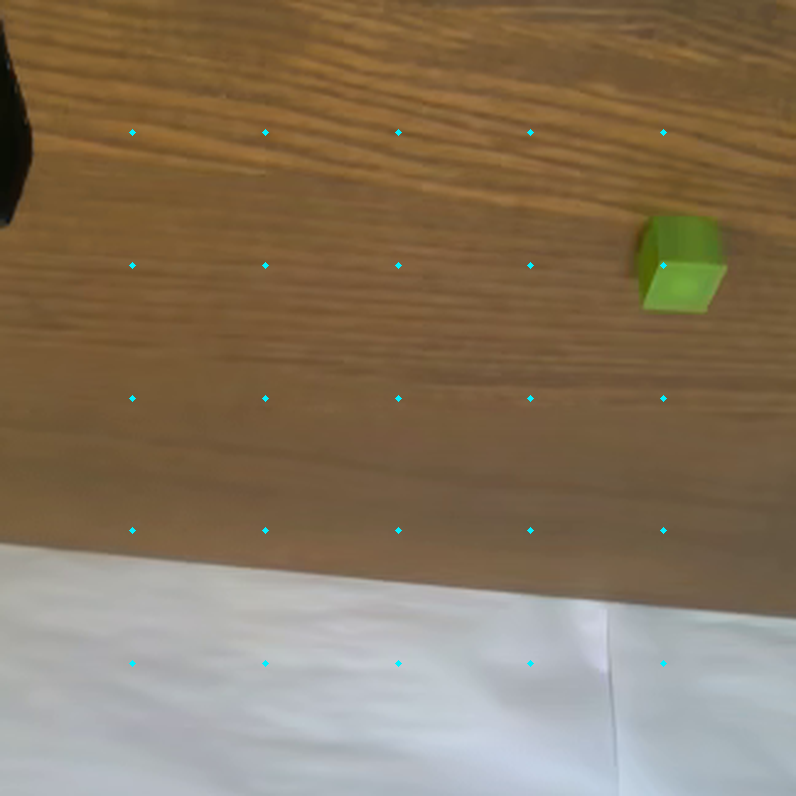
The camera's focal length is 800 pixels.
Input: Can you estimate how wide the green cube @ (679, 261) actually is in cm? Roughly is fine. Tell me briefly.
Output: Looks like 3 cm.
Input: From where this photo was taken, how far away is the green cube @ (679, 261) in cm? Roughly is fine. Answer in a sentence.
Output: The camera is 30 cm from the green cube @ (679, 261).
